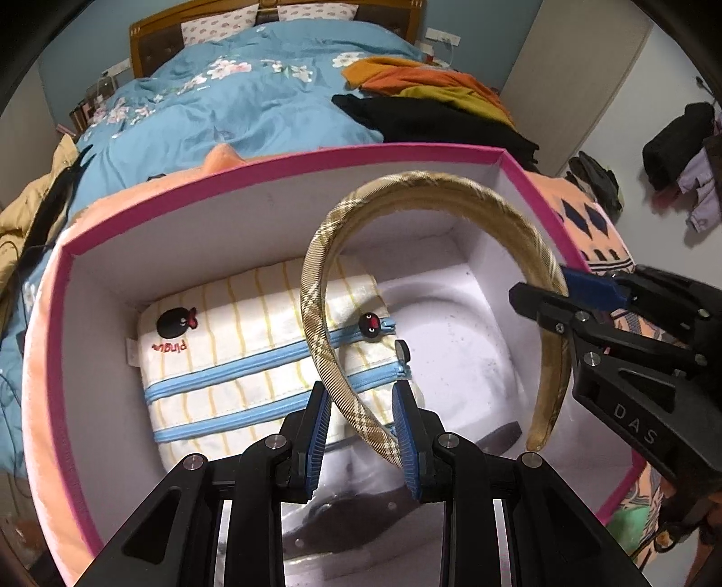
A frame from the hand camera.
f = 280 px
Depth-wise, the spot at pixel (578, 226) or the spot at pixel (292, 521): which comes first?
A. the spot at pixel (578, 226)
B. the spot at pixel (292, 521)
B
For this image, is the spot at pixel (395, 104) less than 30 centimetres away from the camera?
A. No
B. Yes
A
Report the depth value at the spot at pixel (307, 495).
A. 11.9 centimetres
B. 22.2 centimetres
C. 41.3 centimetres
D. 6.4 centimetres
D
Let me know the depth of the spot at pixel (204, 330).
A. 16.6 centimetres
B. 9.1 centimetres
A
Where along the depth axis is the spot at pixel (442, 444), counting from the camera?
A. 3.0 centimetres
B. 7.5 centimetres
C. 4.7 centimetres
B
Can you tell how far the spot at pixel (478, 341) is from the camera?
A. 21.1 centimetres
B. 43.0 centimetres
A
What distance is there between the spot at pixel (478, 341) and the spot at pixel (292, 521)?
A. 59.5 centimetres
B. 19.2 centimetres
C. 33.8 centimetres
B
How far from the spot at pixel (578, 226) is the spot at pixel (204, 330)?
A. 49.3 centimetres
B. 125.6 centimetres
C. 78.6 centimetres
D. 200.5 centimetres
A
